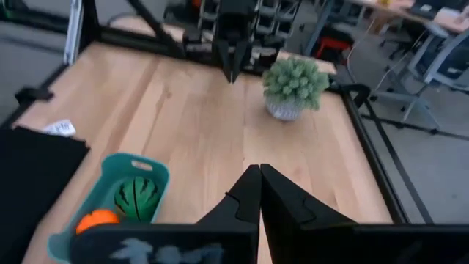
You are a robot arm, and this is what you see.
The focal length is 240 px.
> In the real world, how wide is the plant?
Approximately 8.9 cm
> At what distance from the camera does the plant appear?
Approximately 48.2 cm
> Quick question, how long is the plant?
Approximately 13.6 cm
